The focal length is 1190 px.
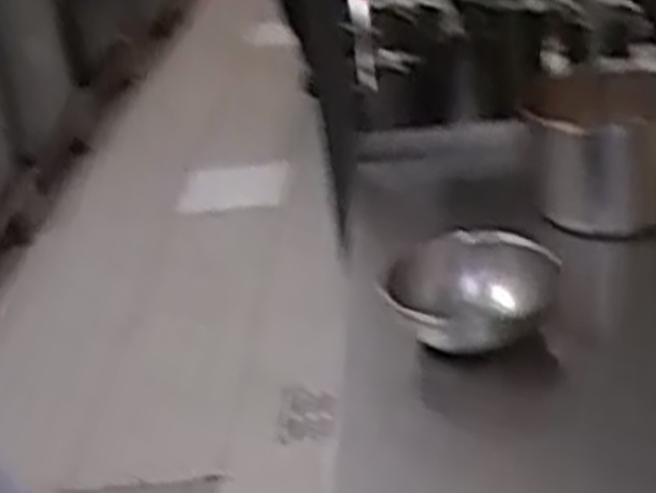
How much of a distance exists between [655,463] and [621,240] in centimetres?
38.4

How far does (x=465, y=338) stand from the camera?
1.02 meters

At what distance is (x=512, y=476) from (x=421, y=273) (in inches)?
8.56

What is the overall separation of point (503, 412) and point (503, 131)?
463mm

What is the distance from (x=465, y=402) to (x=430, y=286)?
0.12 metres

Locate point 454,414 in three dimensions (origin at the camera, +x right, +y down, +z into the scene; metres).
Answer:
(0.107, 0.143, 1.003)

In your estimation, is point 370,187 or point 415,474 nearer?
point 415,474

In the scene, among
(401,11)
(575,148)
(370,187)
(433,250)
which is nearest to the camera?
(433,250)

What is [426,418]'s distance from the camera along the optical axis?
3.306ft

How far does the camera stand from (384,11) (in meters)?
1.99

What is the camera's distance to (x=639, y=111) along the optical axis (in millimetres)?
1198

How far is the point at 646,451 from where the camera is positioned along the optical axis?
89.3 centimetres

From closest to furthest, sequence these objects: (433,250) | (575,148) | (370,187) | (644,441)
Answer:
(644,441) → (433,250) → (575,148) → (370,187)

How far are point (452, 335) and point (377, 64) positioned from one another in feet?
2.46

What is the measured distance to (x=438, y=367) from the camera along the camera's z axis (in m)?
1.03

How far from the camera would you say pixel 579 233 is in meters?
1.25

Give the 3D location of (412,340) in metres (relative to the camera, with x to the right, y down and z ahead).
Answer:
(0.074, 0.082, 1.039)

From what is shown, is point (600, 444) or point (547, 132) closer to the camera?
point (600, 444)

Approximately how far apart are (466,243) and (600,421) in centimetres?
22.0

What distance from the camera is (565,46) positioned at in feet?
6.50

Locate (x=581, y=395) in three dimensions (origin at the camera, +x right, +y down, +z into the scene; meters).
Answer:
(0.208, 0.122, 0.960)

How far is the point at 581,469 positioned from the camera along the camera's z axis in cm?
93.5
